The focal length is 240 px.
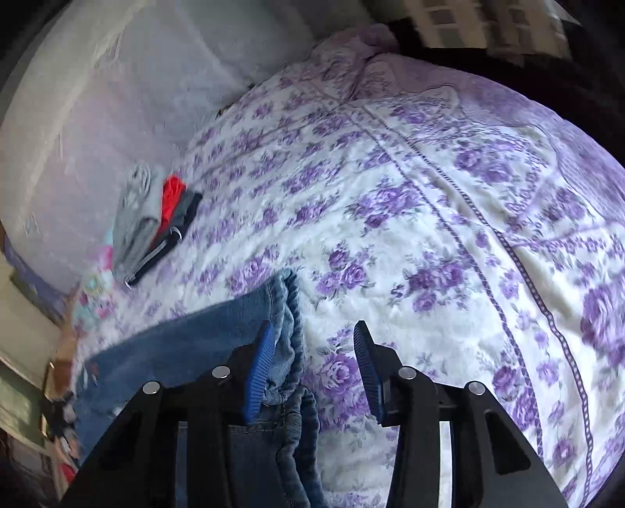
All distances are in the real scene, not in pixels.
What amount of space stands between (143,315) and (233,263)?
0.245 metres

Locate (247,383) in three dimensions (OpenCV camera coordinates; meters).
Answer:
(-0.022, 0.039, 0.072)

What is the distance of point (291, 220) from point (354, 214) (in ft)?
0.275

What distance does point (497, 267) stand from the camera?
5.03 inches

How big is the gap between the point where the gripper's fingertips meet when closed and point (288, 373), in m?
0.054

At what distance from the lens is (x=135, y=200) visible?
1.321 feet

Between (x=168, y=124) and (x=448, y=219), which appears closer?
(x=448, y=219)

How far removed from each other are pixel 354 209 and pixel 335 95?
15.72 inches

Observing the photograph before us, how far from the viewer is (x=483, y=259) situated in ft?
0.448

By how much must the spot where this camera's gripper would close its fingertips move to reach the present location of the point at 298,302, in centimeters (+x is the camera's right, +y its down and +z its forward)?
(-1.4, -0.7, 6.8)

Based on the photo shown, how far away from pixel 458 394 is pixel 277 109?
0.648 meters

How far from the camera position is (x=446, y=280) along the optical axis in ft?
0.474

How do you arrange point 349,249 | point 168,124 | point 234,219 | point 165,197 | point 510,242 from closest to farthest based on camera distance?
point 510,242 → point 349,249 → point 234,219 → point 165,197 → point 168,124

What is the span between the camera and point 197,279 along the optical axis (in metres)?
0.320

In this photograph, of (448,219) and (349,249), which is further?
(349,249)

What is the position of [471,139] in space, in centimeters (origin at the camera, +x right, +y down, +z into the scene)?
(18.2, -14.7, 20.6)

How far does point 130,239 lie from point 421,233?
565mm

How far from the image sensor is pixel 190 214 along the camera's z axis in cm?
50.1

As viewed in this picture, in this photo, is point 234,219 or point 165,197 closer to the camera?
point 234,219

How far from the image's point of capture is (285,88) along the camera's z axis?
50.1 centimetres

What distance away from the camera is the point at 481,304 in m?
0.121

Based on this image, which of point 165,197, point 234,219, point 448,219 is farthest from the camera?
point 165,197

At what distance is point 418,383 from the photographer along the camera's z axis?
6.8 centimetres

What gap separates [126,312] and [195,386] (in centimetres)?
56.0

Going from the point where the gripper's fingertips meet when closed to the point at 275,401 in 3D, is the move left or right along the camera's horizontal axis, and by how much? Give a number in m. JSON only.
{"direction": "left", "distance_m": 0.027}

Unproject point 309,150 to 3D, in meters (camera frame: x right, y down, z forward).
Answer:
(-0.007, -0.199, 0.381)

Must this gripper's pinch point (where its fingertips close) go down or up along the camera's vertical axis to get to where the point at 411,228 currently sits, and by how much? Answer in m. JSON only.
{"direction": "up", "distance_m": 0.067}
